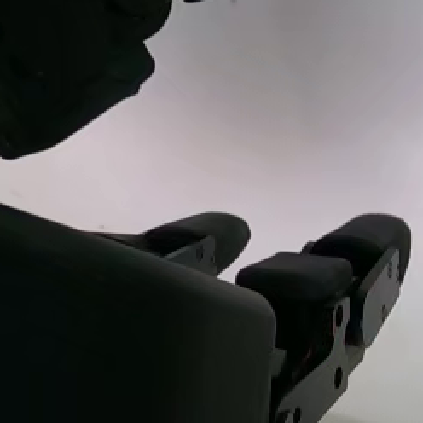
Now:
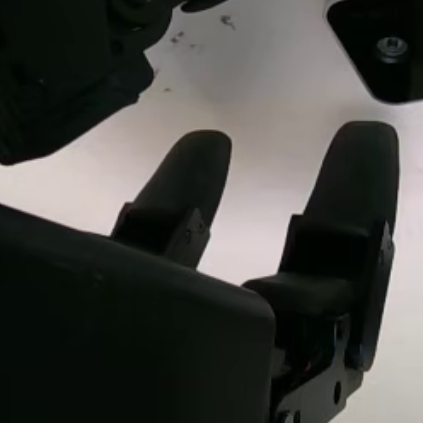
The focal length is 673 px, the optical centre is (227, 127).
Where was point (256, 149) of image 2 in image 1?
[325, 50]
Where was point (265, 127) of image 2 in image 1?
[329, 21]
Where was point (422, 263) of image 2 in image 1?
out of view
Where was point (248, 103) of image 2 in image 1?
out of view
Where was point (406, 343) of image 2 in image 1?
out of view
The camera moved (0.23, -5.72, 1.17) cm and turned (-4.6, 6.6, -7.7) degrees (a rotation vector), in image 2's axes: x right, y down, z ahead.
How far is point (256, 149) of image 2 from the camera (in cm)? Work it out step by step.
In image 1: (325, 50)
Lens distortion: small
With the camera's turn undone = (325, 50) rotated by (4.6, -6.6, 7.7) degrees = (261, 5)
Disparity in y = 5 − 149 = -144 px
Pixels from centre = 5 − 127 = -122 px
Depth = (focal length × move down − pixels from centre × move ahead) ÷ disparity = (673 × (-5.72) − (-122) × 1.17) ÷ (-144) = (-3849.56 − (-142.74)) ÷ (-144) = -3706.82 ÷ (-144) = 25.7 cm
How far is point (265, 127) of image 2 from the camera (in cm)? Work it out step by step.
In image 1: (329, 21)
Lens distortion: small
With the camera's turn undone = (329, 21) rotated by (4.6, -6.6, 7.7) degrees = (269, -24)
Disparity in y = -24 − 127 = -151 px
Pixels from centre = -24 − 127 = -151 px
Depth = (focal length × move down − pixels from centre × move ahead) ÷ disparity = (673 × (-5.72) − (-151) × 1.17) ÷ (-151) = (-3849.56 − (-176.67)) ÷ (-151) = -3672.89 ÷ (-151) = 24.3 cm
